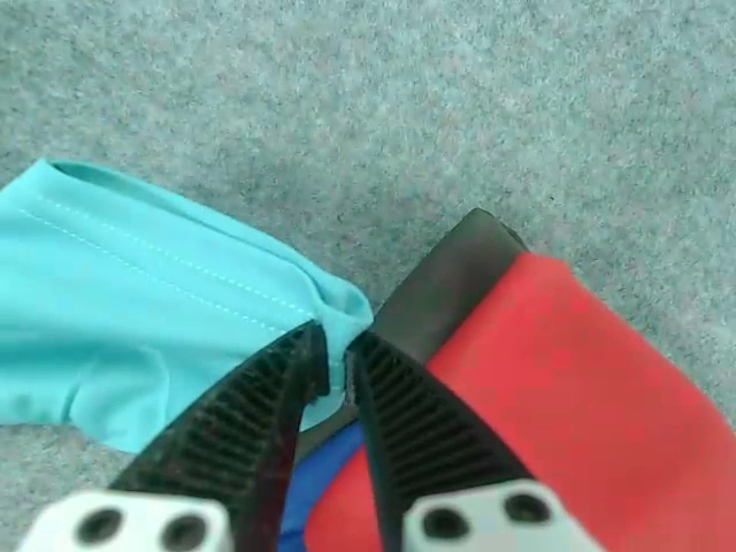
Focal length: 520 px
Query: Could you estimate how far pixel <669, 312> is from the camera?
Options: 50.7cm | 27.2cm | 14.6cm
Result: 27.2cm
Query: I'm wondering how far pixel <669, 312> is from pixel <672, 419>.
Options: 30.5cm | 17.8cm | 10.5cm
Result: 10.5cm
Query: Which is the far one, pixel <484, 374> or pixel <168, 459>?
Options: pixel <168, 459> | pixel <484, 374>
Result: pixel <484, 374>
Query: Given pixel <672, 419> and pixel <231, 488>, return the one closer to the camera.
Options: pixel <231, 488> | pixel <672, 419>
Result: pixel <231, 488>
